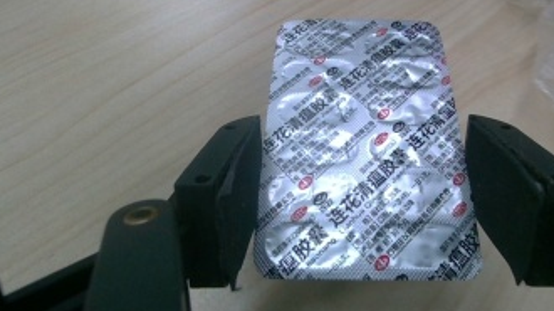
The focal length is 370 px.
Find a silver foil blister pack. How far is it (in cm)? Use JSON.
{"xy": [366, 216], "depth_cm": 9.1}
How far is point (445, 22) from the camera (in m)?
0.19
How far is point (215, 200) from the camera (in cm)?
6.8
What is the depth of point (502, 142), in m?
0.08
